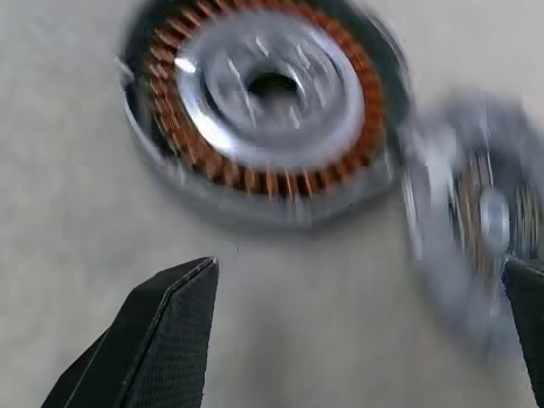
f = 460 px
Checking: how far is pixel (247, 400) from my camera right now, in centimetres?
12.4 cm
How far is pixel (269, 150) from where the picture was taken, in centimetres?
14.1 cm
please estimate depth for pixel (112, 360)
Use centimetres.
6.4 cm
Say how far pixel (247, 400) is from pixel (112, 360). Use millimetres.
70 mm
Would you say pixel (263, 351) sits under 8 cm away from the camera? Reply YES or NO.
NO
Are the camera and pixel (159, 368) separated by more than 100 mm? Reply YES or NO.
NO
